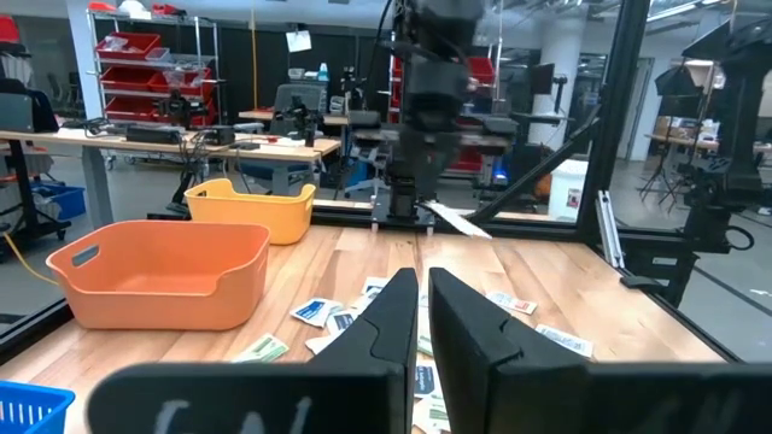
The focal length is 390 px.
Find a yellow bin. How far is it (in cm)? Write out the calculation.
Position in the image: (218, 205)
Endpoints: (189, 207), (310, 215)
Size in pixels = √((310 − 189)² + (215 − 207)²) = 121 px
True size ≈ 19.4 cm
Distance from the camera = focal length × true size / size in pixels = 390 × 19.4 / 121 = 62.5 cm
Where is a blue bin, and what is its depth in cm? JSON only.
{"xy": [33, 404], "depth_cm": 25.4}
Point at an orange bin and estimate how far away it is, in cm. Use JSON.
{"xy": [151, 275], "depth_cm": 50.8}
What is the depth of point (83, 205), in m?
3.107
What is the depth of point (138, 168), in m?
4.079
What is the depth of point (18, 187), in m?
2.405
